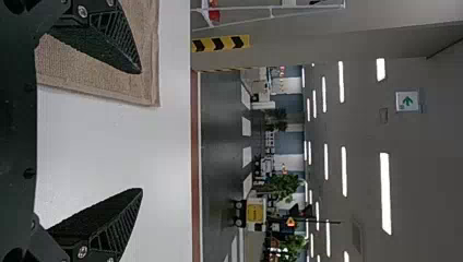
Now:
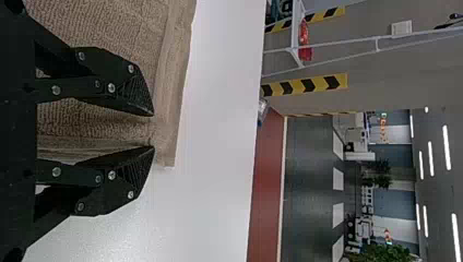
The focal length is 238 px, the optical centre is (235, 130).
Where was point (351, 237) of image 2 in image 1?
[257, 173]
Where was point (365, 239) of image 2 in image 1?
[268, 173]
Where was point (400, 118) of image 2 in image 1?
[294, 71]
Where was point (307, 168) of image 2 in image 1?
[220, 118]
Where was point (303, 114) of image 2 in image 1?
[213, 69]
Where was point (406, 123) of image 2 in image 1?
[299, 75]
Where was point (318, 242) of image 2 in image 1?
[231, 180]
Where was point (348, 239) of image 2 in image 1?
[255, 175]
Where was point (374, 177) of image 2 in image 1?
[274, 123]
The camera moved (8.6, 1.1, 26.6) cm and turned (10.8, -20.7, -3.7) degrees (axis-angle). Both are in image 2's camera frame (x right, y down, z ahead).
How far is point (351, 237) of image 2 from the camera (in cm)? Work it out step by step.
Same point in image 1: (257, 173)
Lens distortion: small
Without the rotation = (257, 173) rotated by (-10.8, 20.7, 3.7) degrees = (350, 234)
Shift in y = 234 - 237 = -3 px, too small to triangulate
Estimated depth ~ 793.1 cm
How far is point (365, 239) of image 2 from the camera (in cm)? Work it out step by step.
Same point in image 1: (268, 173)
Lens distortion: small
Without the rotation = (268, 173) rotated by (-10.8, 20.7, 3.7) degrees = (365, 237)
Shift in y = 237 - 239 = -2 px, too small to triangulate
Estimated depth ~ 777.8 cm
